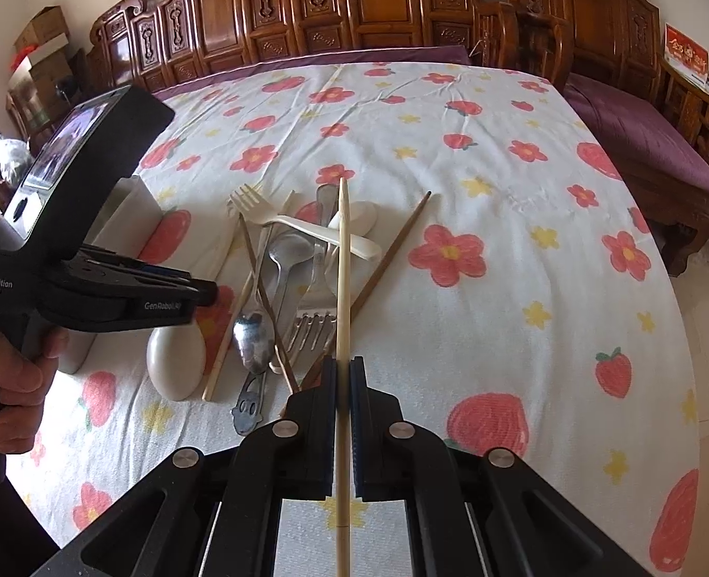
Q1. Estimate depth: the pale chopstick at <343, 276>.
A1. about 0.150 metres

Q2. Give me the range from the camera to point <436, 238>.
A2. about 0.229 metres

Q3. Along the viewing direction, how far away is point <522, 214>?
A3. about 0.236 metres

Q4. Depth check: is point <258, 203> in front of point <99, 116> from the camera's point of view? Write 1 for yes and 0 for no.
A4. 0

Q5. Need the closer of point <340, 521> and point <338, 57> to the camera.
A5. point <340, 521>

